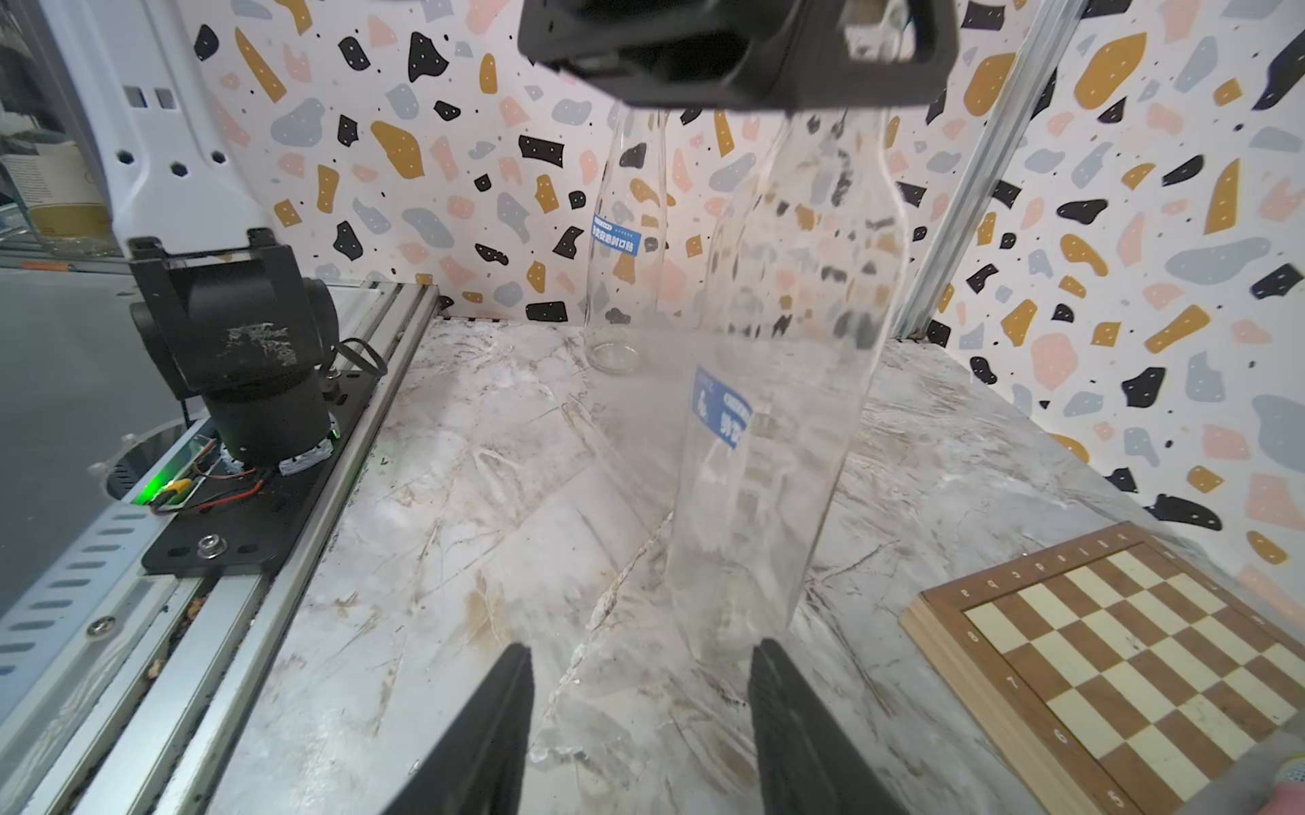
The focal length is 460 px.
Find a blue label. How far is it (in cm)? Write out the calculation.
Pixel: (614, 236)
Opposite edges: (592, 226), (639, 246)
Span in pixels = sqrt((639 - 592)^2 + (246 - 226)^2) = 51 px
True span: about 4.9 cm
Distance from the camera = focal length * true span / span in pixels = 460 * 4.9 / 51 = 44.2 cm
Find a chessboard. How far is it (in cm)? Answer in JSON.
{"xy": [1121, 674], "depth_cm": 26.2}
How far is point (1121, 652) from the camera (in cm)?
27.4
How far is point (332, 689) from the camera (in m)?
0.232
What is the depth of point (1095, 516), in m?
0.422
